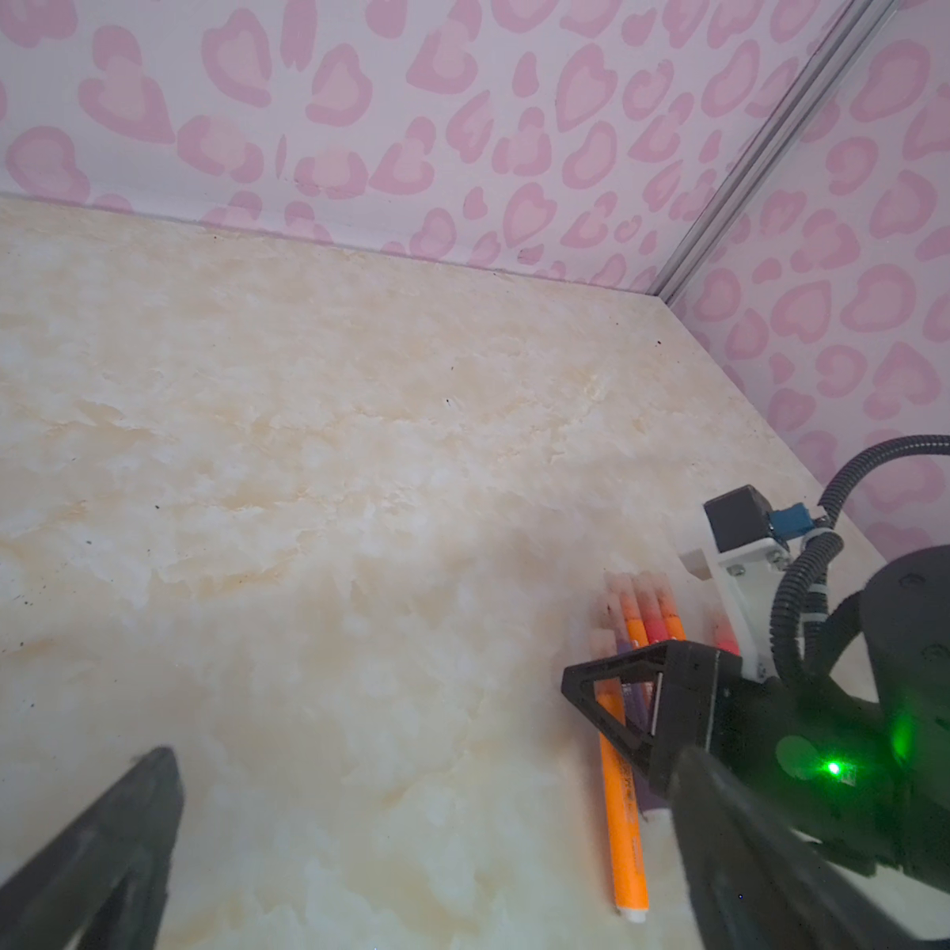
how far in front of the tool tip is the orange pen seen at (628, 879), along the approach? around 91 millimeters
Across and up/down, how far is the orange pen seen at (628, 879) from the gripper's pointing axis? right: 106 millimeters and down: 203 millimeters
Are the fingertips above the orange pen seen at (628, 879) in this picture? yes
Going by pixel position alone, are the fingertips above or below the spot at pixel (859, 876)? above
